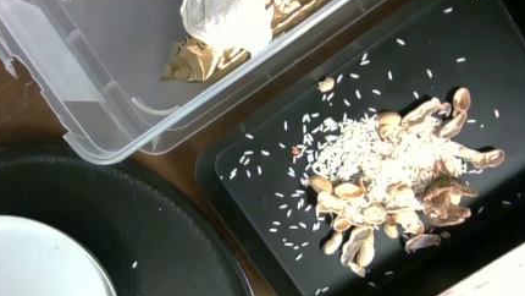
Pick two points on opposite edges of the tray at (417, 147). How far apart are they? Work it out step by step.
Real size: about 19.5 cm
Edge pixels: (353, 42), (487, 263)
Apparent size = sqrt((487 - 353)^2 + (263 - 42)^2) = 258 px
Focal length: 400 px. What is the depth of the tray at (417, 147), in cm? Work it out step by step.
Depth = focal length * real size / apparent size = 400 * 19.5 / 258 = 30.2 cm
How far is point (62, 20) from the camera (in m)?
0.307
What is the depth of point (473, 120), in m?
0.305
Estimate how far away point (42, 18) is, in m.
0.286
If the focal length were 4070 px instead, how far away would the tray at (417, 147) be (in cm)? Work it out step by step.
Depth = focal length * real size / apparent size = 4070 * 19.5 / 258 = 307.6 cm
